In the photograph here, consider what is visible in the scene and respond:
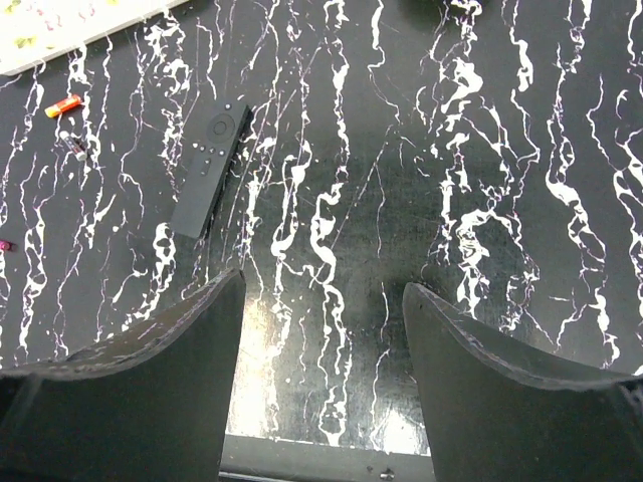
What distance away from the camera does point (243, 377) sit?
0.38 m

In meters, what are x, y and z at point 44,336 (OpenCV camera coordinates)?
(-0.305, 0.099, 0.422)

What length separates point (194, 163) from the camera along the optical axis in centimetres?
41.9

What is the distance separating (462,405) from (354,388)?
11.36 inches

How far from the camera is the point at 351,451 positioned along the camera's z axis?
13.82 inches

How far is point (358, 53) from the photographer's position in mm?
406

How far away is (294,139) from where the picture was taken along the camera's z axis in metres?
0.40

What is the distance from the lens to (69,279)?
1.401 feet

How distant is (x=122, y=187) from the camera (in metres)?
0.43

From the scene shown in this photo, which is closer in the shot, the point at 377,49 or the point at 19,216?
the point at 377,49

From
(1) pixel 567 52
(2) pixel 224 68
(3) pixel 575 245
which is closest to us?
(3) pixel 575 245

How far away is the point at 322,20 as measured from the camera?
41.9cm

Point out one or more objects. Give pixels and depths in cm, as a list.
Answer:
- darker small cylinder (73, 147): 44.2 cm

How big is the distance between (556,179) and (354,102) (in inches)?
7.99

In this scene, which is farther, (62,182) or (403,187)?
(62,182)

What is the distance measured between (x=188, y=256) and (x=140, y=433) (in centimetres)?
35.6

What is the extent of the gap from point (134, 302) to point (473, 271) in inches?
13.36

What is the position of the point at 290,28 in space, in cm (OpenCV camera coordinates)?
(-3.8, -23.6, 42.5)
